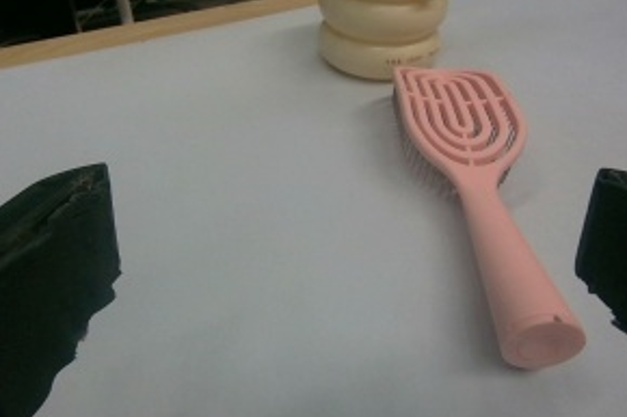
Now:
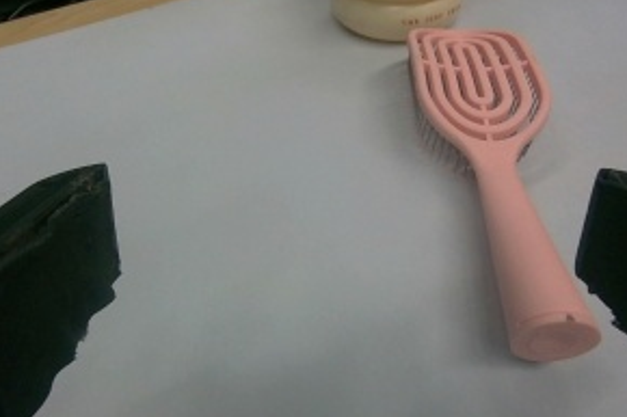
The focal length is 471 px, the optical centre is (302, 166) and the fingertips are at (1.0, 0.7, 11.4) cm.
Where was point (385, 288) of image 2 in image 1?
[375, 300]
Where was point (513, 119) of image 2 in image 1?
[492, 147]
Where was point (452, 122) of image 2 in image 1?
[437, 147]
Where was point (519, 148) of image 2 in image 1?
[500, 172]
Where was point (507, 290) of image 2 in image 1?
[495, 297]
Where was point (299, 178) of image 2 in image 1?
[288, 199]
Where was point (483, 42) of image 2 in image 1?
[461, 79]
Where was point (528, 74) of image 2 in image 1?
[504, 108]
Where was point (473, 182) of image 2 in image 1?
[458, 205]
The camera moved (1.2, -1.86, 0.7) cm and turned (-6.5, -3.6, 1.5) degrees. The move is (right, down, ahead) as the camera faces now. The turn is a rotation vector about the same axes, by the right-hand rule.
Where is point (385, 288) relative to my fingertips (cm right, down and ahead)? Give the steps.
In image 1: (375, 300)
Lens distortion: small
Corrected for the turn = (375, 300) rotated by (6.5, 3.6, -1.5) degrees = (406, 243)
Shift in y = 243 - 288 = -45 px
Pixels from centre = 243 - 166 = 77 px
Depth = (focal length * move down - pixels from centre * move ahead) / shift = (471 * (-1.86) - 77 * 0.7) / (-45) = (-876.06 - 53.9) / (-45) = -929.96 / (-45) = 20.7 cm
Right of the camera = (x - centre x) * depth / focal length = (385 - 302) * 20.7 / 471 = 3.6 cm
Down from the camera = (y - centre y) * depth / focal length = (288 - 166) * 20.7 / 471 = 5.4 cm
From the fingertips = (right, down, depth) - fingertips = (3.6, 5.4, 20.7) - (1.0, 0.7, 11.4) = (2.6, 4.7, 9.3) cm
Between the fingers? no
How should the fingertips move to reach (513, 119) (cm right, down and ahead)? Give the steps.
In image 1: (492, 147)
Lens distortion: small
Corrected for the turn = (492, 147) rotated by (6.5, 3.6, -1.5) degrees = (529, 86)
Shift in y = 86 - 119 = -33 px
Pixels from centre = 86 - 166 = -80 px
Depth = (focal length * move down - pixels from centre * move ahead) / shift = (471 * (-1.86) - (-80) * 0.7) / (-33) = (-876.06 - (-56)) / (-33) = -820.06 / (-33) = 24.9 cm
Right of the camera = (x - centre x) * depth / focal length = (513 - 302) * 24.9 / 471 = 11.2 cm
Down from the camera = (y - centre y) * depth / focal length = (119 - 166) * 24.9 / 471 = -2.5 cm
From the fingertips = (right, down, depth) - fingertips = (11.2, -2.5, 24.9) - (1.0, 0.7, 11.4) = (10.2, -3.2, 13.5) cm
Between the fingers? no
